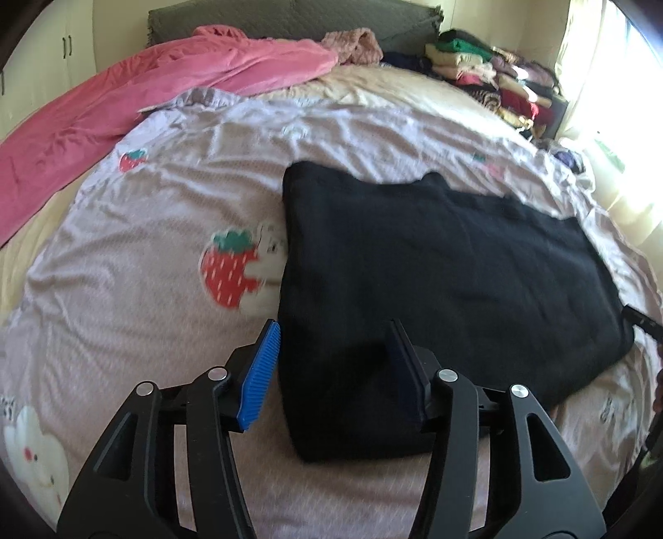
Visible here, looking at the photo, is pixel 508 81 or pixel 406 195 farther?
pixel 508 81

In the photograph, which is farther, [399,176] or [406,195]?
[399,176]

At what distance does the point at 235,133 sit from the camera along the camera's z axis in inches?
11.74

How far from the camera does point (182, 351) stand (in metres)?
0.135

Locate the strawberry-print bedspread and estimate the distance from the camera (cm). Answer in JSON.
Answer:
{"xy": [145, 257], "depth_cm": 17.2}

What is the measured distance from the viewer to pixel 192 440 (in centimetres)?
4.6

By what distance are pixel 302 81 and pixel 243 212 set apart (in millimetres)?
687

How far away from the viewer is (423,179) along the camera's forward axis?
24.8 cm

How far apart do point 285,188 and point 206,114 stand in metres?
0.359

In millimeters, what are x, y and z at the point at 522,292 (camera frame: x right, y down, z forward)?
(150, 22, 159)

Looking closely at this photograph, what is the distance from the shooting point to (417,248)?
172 millimetres

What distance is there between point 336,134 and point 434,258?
22.6 cm

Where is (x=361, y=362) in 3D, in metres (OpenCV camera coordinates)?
(0.015, 0.046, 0.115)

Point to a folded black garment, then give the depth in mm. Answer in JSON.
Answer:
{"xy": [435, 265], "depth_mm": 164}

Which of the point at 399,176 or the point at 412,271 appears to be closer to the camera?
the point at 412,271

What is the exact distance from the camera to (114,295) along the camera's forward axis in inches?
5.83

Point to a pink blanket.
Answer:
(124, 100)

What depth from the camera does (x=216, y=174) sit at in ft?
0.803

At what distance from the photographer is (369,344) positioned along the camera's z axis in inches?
4.79

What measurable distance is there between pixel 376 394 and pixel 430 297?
0.071 metres
